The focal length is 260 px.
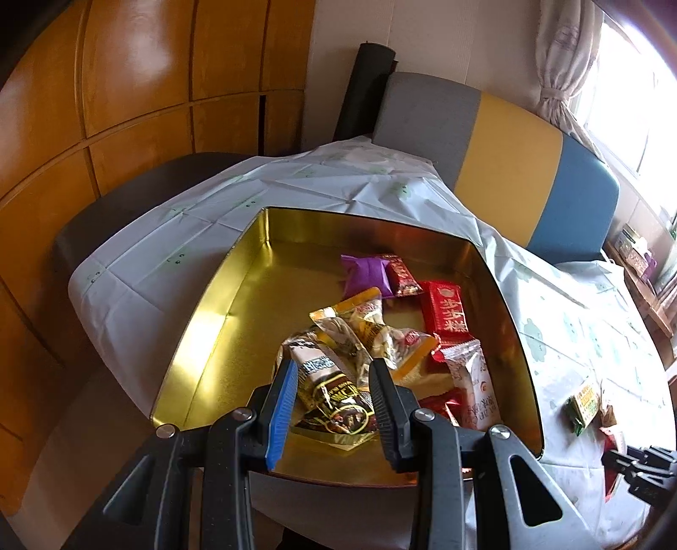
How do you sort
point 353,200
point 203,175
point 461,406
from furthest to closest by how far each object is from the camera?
point 203,175 > point 353,200 > point 461,406

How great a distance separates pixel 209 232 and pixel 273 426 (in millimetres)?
339

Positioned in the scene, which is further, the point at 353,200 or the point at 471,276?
the point at 353,200

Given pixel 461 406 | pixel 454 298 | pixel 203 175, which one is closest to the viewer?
pixel 461 406

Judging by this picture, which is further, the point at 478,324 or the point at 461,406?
the point at 478,324

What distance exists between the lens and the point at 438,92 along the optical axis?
71.5 centimetres

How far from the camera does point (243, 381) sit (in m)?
0.200

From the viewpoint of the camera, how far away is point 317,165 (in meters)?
0.564

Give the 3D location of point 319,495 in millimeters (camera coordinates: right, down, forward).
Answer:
(-9, 142, 144)

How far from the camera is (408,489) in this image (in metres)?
0.148

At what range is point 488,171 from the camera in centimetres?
77.4

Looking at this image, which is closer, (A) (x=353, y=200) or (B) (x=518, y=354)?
(B) (x=518, y=354)

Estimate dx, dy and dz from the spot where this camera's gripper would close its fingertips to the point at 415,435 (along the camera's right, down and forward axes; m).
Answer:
(0.027, 0.010, -0.059)

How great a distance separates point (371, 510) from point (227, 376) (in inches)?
6.20

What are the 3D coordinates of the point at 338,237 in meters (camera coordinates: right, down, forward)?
(0.008, -0.074, 0.325)

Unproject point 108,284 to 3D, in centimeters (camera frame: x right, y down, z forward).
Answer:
(-29.7, -1.4, 25.0)

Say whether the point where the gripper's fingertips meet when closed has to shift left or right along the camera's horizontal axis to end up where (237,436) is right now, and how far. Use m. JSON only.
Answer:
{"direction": "left", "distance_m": 0.029}

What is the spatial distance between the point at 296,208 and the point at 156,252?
0.209 meters

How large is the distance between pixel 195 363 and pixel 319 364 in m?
0.101

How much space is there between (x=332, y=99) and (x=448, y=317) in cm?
137.9

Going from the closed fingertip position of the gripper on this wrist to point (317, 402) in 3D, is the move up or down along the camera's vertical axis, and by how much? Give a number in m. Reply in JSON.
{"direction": "down", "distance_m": 0.036}

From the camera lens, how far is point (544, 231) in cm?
76.1

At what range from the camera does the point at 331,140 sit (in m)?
1.268

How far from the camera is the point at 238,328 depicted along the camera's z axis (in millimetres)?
236

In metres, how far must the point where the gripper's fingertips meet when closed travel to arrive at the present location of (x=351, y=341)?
0.082

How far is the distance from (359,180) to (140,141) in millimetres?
654

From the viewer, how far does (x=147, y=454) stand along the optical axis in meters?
0.053
